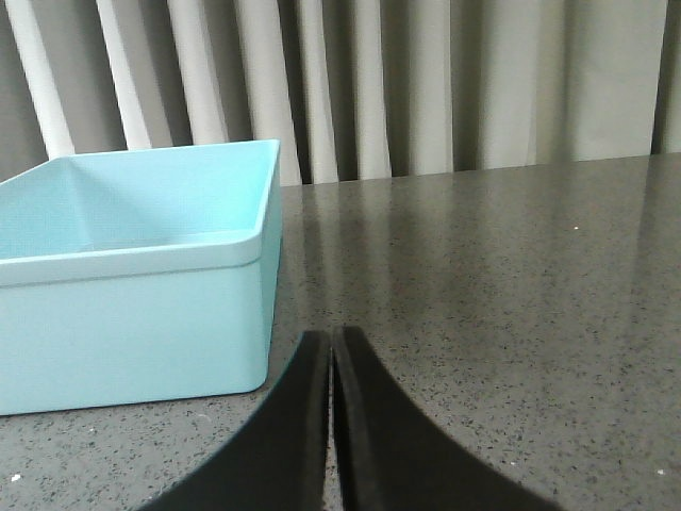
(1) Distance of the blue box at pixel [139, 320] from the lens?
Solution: 28.5 centimeters
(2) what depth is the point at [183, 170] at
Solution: 57.4 centimeters
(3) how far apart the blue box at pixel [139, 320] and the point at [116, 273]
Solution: 3.1 centimeters
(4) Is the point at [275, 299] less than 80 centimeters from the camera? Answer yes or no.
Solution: yes
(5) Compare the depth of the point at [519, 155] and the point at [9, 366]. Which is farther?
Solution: the point at [519, 155]
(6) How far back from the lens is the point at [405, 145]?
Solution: 78.3 centimeters
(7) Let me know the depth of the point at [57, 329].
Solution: 28.4 centimeters
